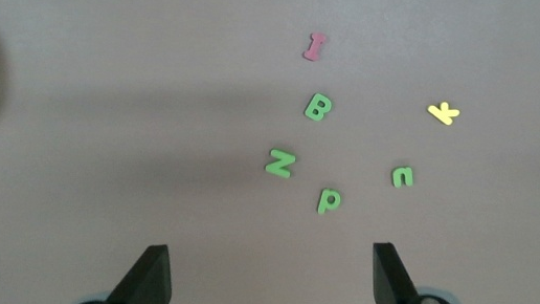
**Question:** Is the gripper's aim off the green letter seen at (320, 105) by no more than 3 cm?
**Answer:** Nope

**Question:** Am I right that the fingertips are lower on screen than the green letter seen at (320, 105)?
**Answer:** Yep

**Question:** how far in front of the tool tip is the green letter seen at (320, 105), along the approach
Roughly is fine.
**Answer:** 34 cm

